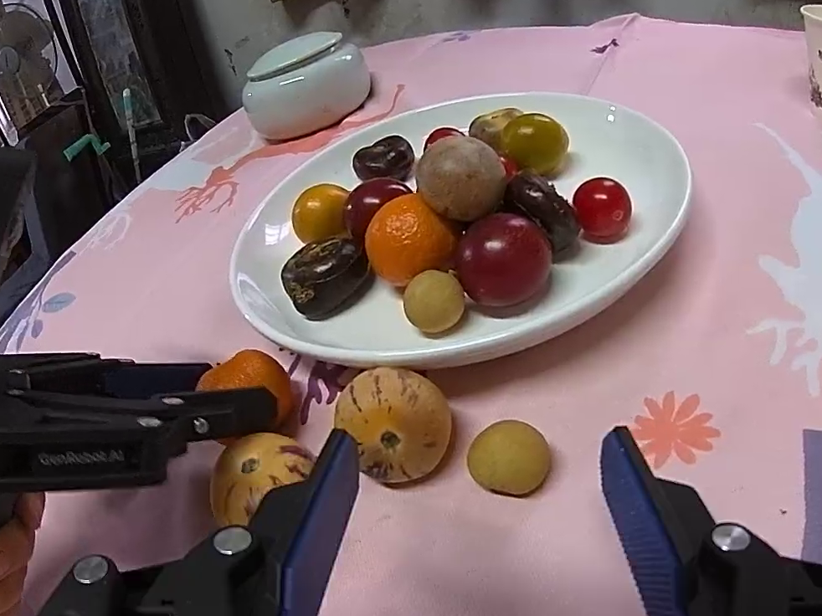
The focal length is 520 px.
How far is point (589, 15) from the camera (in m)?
0.920
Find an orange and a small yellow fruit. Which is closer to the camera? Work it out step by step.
Orange: pixel (247, 377), depth ≈ 19.1 cm
Small yellow fruit: pixel (507, 457), depth ≈ 16.4 cm
Compare the depths: 16.4 < 19.1
Answer: small yellow fruit
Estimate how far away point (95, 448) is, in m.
0.113
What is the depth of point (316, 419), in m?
0.213
